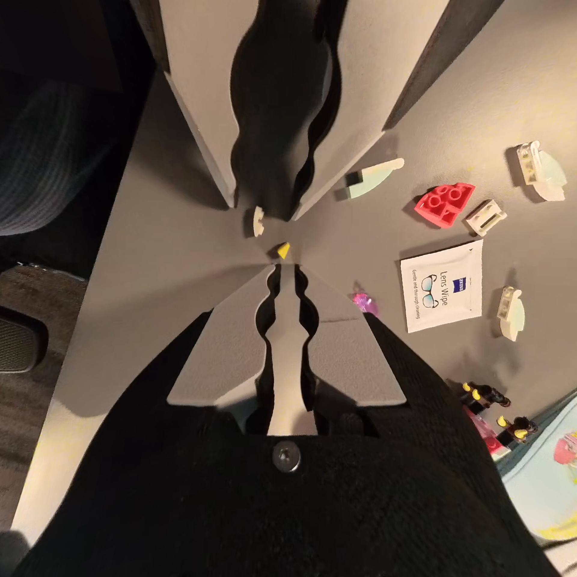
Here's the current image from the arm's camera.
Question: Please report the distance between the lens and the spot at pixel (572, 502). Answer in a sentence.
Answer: It's about 8.4 inches away.

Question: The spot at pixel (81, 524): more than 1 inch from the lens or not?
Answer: yes

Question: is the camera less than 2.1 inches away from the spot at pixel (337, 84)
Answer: no

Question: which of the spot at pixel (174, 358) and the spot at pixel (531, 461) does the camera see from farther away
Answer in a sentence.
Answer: The spot at pixel (531, 461) is the farther one.

